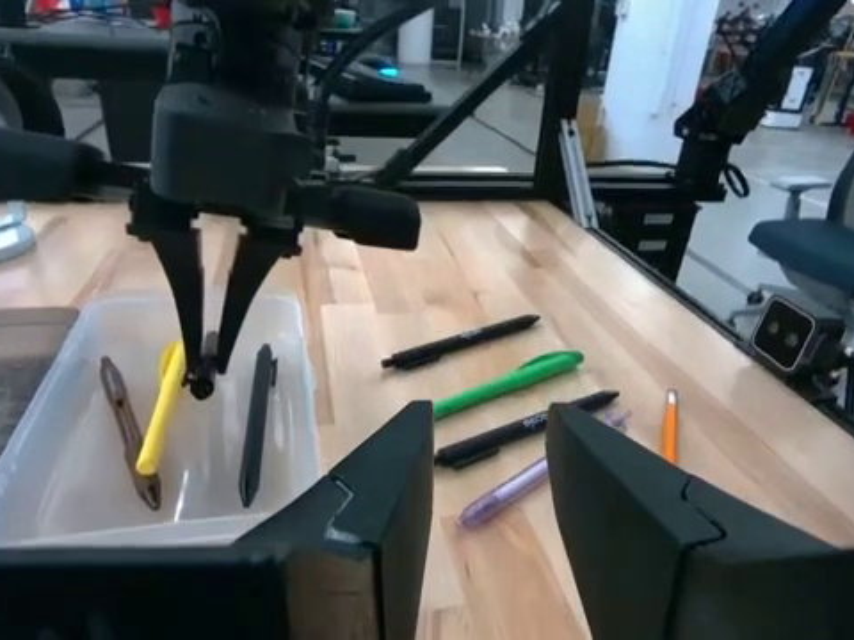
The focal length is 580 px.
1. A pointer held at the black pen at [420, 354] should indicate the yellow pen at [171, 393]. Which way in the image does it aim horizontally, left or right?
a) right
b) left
b) left
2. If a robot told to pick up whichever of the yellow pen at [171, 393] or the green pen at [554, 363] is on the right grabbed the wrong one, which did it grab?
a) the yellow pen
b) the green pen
a) the yellow pen
